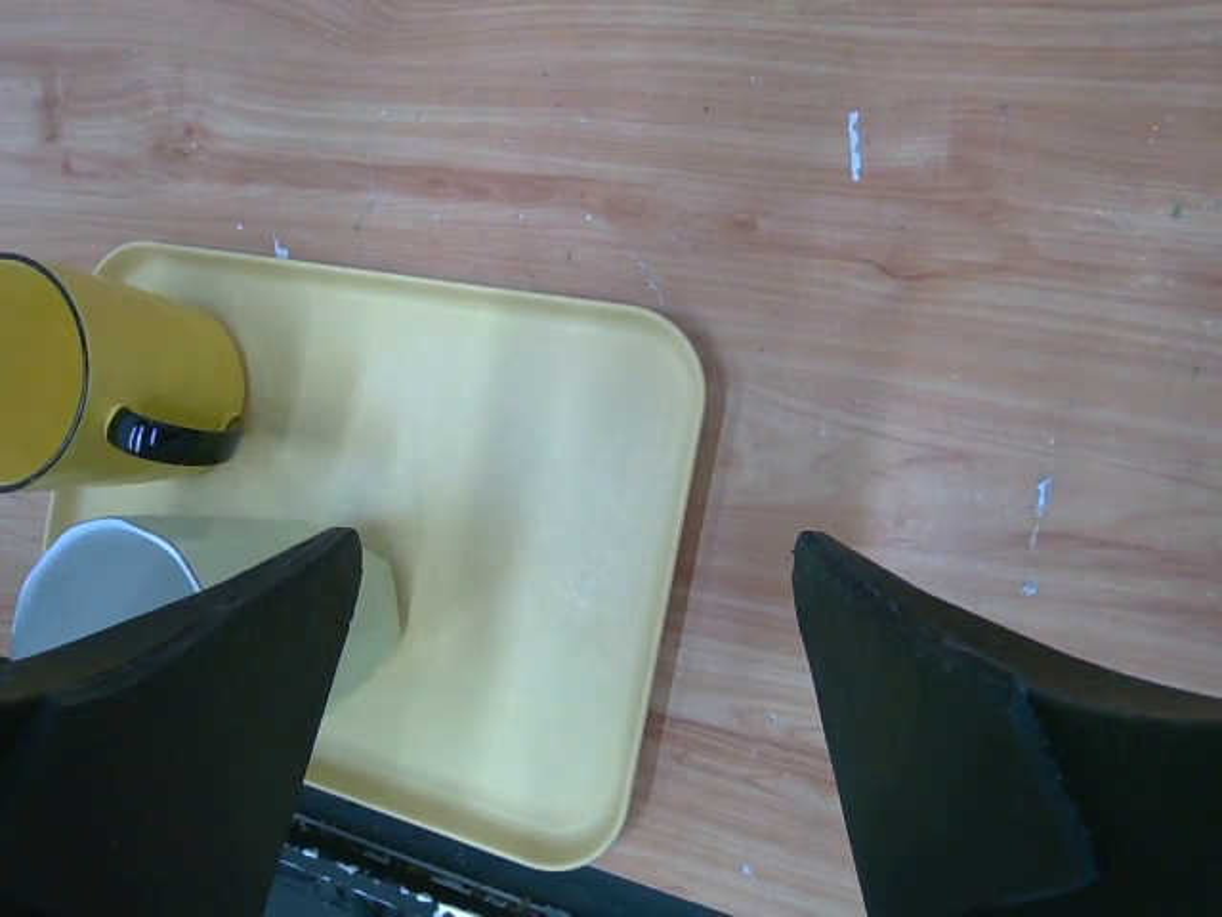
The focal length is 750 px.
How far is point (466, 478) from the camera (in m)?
0.311
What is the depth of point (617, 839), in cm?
29.2
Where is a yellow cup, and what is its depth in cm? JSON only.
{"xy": [121, 377], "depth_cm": 27.2}
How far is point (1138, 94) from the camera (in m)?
0.249
